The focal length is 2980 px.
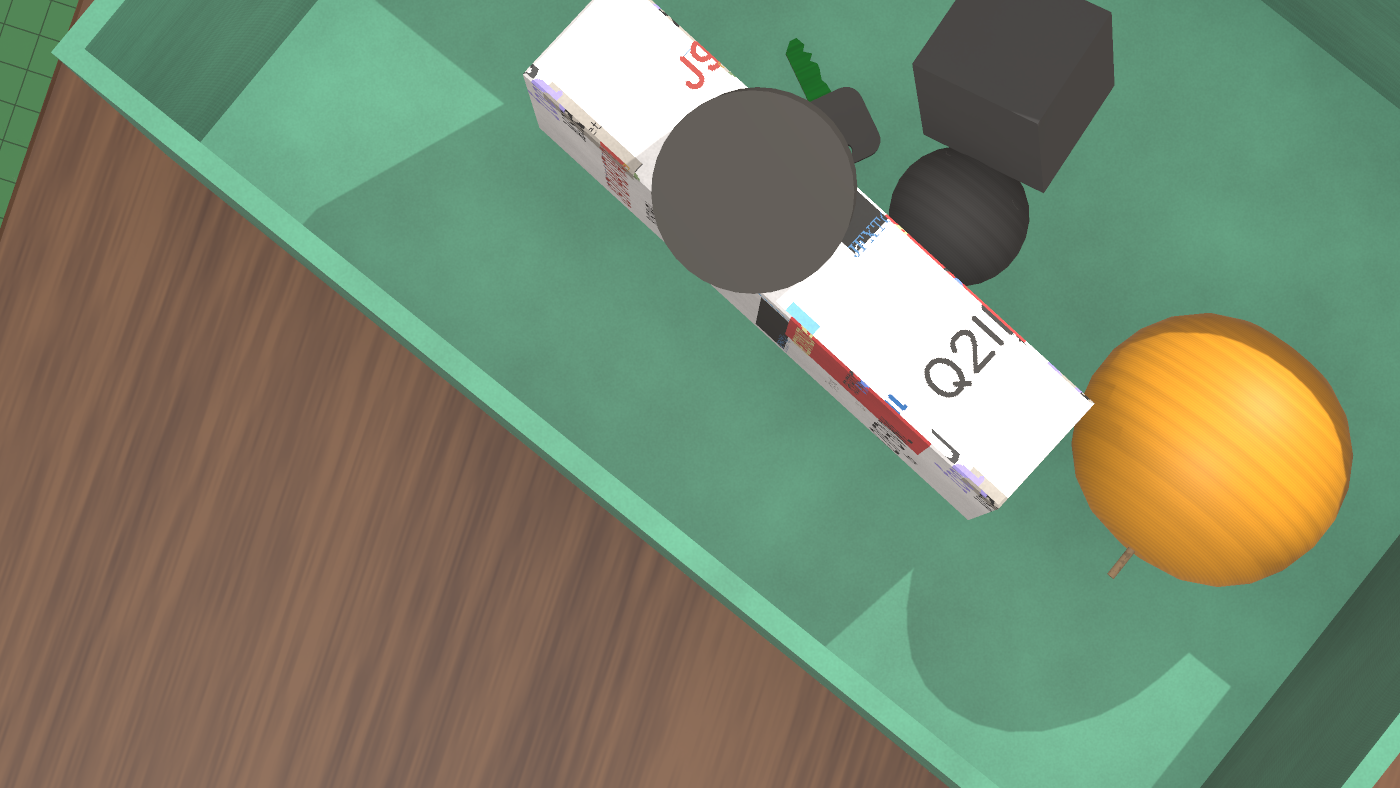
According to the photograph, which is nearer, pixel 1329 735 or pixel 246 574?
pixel 1329 735

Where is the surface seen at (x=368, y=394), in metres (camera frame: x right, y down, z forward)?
(-0.103, 0.000, 0.931)

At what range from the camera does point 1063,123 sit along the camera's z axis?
874mm

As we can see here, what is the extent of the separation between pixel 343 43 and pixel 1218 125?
276 mm

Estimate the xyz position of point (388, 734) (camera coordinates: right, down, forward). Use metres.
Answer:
(-0.096, 0.105, 0.923)

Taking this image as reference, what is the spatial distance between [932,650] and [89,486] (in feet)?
0.88

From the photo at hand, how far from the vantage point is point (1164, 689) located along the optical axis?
3.022 feet

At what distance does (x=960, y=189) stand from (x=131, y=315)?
0.26 m

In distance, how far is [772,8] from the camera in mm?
937

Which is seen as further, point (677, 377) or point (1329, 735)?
point (677, 377)

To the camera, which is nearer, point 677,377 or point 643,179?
point 643,179

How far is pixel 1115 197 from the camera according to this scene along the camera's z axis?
3.060 feet

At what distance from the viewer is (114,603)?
3.036ft

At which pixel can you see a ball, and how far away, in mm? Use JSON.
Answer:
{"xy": [962, 213], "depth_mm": 889}

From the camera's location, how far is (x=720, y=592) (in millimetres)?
756

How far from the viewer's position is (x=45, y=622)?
36.41 inches

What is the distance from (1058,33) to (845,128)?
0.09 metres

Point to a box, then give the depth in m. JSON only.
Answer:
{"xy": [851, 308], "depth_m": 0.836}

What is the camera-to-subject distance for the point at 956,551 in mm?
924
